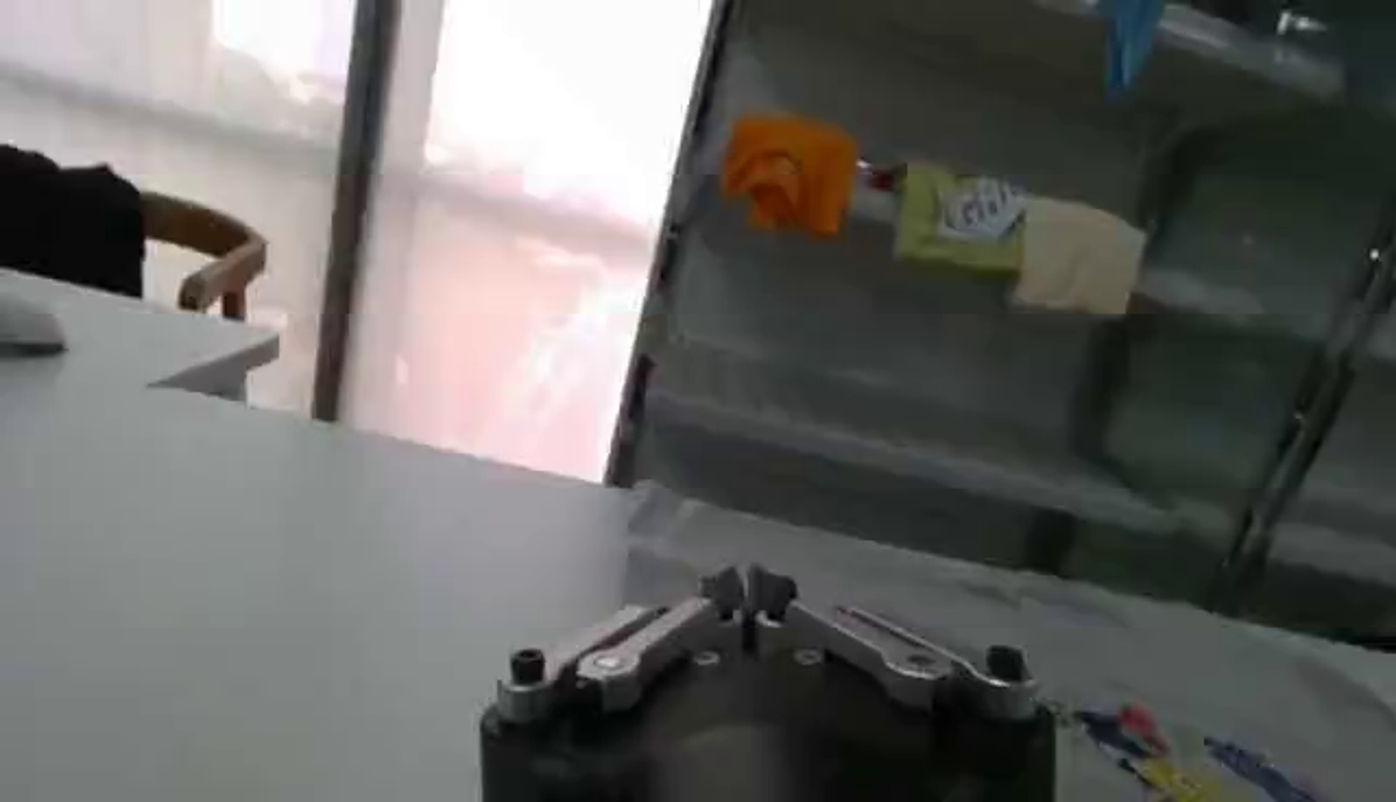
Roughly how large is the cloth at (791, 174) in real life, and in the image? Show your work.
Actual size ≈ 18.1 cm
Edge pixels: (725, 163), (852, 185)
Apparent size = sqrt((852 - 725)^2 + (185 - 163)^2) = 129 px
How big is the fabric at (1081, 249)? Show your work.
Actual size ≈ 15.3 cm
Edge pixels: (1072, 311), (1088, 208)
Apparent size = sqrt((1088 - 1072)^2 + (311 - 208)^2) = 104 px
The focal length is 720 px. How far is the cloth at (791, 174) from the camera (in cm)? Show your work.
Distance = focal length * actual size / apparent size = 720 * 18.1 / 129 = 101.0 cm
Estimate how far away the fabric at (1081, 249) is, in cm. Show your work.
Distance = focal length * actual size / apparent size = 720 * 15.3 / 104 = 105.9 cm
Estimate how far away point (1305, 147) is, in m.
1.128
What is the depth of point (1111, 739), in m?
0.397
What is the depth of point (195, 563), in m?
0.347
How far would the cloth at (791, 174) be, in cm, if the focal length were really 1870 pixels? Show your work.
Distance = focal length * actual size / apparent size = 1870 * 18.1 / 129 = 262.4 cm
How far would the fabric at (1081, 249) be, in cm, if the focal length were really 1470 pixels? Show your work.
Distance = focal length * actual size / apparent size = 1470 * 15.3 / 104 = 216.3 cm
